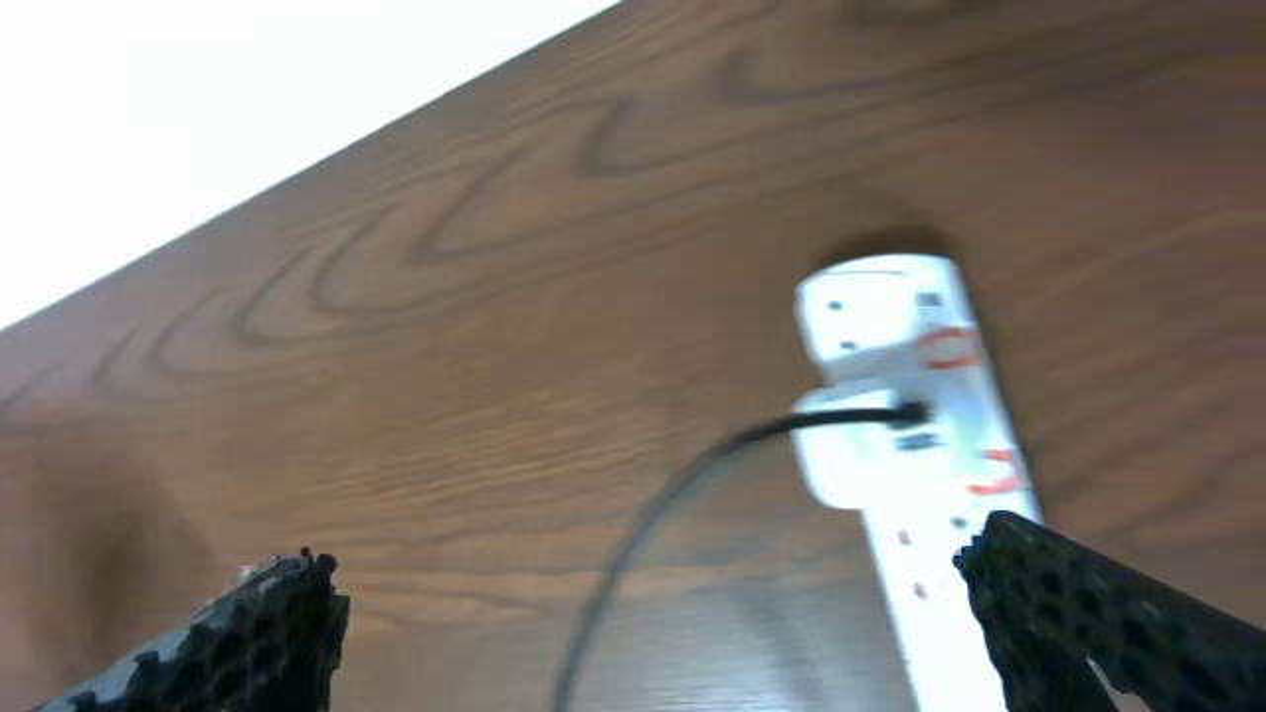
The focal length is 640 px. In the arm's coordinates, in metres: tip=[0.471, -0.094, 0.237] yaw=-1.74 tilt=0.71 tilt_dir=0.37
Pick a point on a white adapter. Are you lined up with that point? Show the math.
White adapter: at (930, 475)
Going straight down, the gripper lands at: (830, 500)
Gap right in the image ≈ 0.045 m
Gap up in the image ≈ 0.013 m
Image right, in the arm's axes = (cos(yaw), sin(yaw)) = (cos(-1.74), sin(-1.74)) = (-0.168, -0.986)
Image up, in the arm's axes = (-sin(yaw), cos(yaw)) = (0.986, -0.168)
Move = gap right · image right + gap up · image up = 0.045 · (-0.168, -0.986) + 0.013 · (0.986, -0.168) = (0.005, -0.047) m
Target = tip + move = (0.471, -0.094) + (0.005, -0.047) = (0.476, -0.141) m
Distance to move = √(0.005² + (-0.047)²) = 0.047 m
Lined up (within 0.02 m)? 0.047 ≥ 0.02, so no
